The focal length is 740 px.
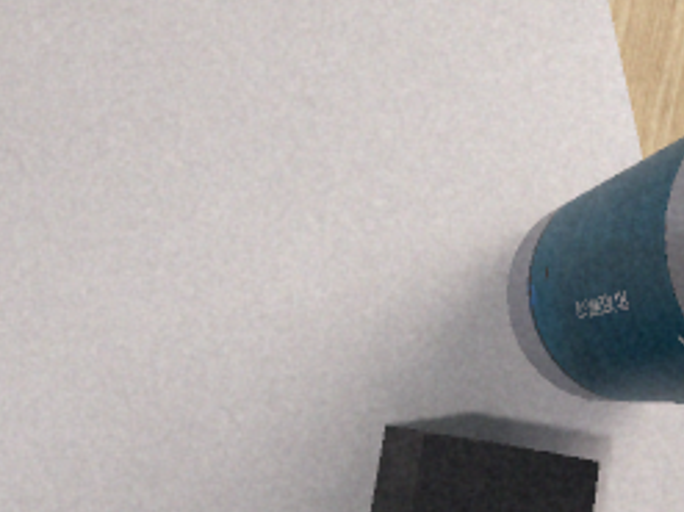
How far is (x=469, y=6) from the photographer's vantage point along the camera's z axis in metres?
0.210

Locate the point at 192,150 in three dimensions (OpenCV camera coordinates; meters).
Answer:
(-0.036, -0.026, 0.192)

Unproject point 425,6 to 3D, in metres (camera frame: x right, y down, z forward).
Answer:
(0.024, -0.069, 0.208)

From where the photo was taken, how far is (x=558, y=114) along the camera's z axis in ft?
0.685

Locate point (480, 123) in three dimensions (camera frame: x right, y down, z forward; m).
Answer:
(0.039, -0.037, 0.205)

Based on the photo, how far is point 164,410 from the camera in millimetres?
180

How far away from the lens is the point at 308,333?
0.188m

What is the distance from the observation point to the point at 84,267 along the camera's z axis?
0.601ft

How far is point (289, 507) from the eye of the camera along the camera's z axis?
17.9 centimetres

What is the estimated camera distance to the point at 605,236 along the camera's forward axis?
0.474 ft

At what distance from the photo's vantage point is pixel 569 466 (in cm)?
15.1

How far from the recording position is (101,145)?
189mm
